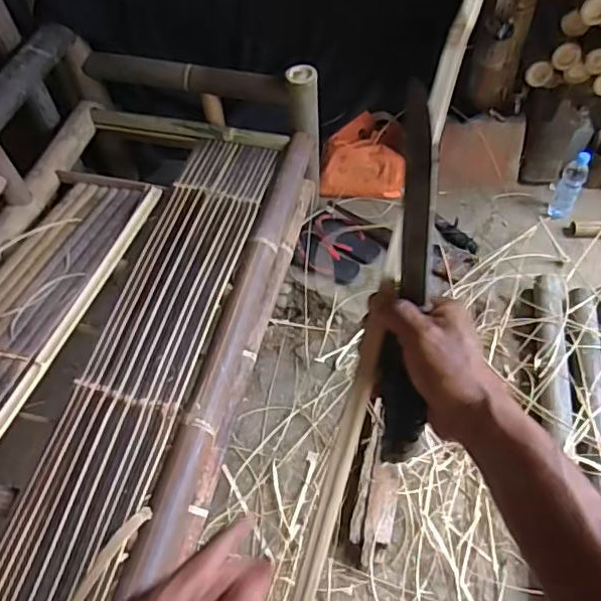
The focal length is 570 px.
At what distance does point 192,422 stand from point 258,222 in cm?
47.5

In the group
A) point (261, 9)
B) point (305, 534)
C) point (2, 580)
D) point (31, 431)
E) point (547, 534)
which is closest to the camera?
point (547, 534)

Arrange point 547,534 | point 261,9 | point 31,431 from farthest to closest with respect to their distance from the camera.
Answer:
point 261,9 > point 31,431 > point 547,534

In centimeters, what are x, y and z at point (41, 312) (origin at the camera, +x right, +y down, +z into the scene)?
(-52.6, 2.6, 120.7)

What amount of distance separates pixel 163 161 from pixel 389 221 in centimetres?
69.3

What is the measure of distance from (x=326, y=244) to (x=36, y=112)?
31.19 inches

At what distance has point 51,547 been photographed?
1.00 metres

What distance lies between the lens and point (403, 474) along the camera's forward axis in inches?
50.96

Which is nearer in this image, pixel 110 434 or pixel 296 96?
pixel 110 434

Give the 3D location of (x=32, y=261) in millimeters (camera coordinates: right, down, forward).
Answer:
(-580, -84, 1290)

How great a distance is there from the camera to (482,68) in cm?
146.9

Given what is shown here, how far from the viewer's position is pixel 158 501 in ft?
3.38

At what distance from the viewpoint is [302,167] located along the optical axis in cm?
144.2

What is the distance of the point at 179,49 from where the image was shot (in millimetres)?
1699

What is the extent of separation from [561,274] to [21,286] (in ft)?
4.31

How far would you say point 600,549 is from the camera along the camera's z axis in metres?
0.33

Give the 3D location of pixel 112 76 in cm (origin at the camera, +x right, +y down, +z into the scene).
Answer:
(-45.6, -54.6, 145.0)

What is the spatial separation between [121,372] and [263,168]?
590 millimetres

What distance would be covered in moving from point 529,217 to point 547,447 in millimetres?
1451

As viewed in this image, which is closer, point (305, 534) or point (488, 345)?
point (305, 534)

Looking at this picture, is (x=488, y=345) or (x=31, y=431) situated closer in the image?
(x=31, y=431)

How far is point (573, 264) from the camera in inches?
60.33

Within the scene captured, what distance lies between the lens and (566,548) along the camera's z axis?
0.34m
